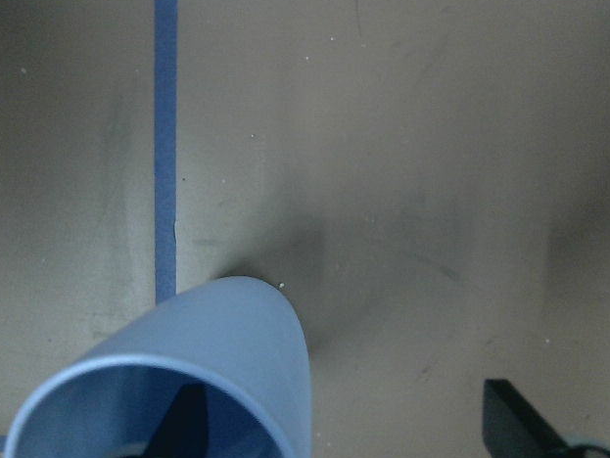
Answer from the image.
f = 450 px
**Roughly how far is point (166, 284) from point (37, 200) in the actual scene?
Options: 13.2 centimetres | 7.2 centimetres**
7.2 centimetres

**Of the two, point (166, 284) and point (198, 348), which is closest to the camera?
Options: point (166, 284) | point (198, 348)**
point (198, 348)

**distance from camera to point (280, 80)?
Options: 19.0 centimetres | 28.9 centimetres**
19.0 centimetres

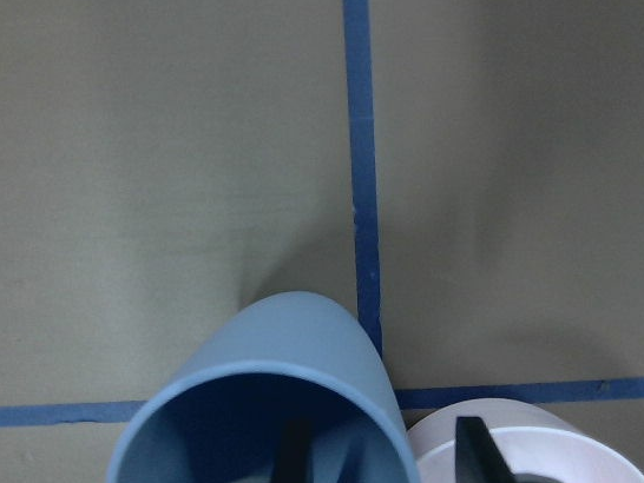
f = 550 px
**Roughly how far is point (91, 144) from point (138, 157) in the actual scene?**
1.9 centimetres.

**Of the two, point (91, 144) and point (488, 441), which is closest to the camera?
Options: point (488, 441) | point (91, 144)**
point (488, 441)

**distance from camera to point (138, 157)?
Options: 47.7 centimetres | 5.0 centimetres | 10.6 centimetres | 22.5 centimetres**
22.5 centimetres

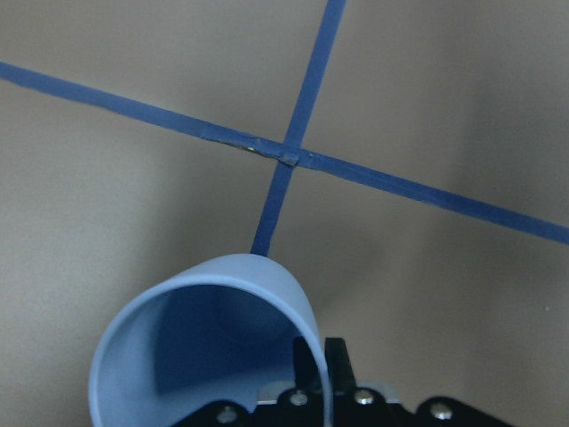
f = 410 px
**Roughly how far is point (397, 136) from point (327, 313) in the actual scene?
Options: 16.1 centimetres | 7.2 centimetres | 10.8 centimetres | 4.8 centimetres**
10.8 centimetres

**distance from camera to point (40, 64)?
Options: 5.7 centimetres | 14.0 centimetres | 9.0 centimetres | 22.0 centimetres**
22.0 centimetres

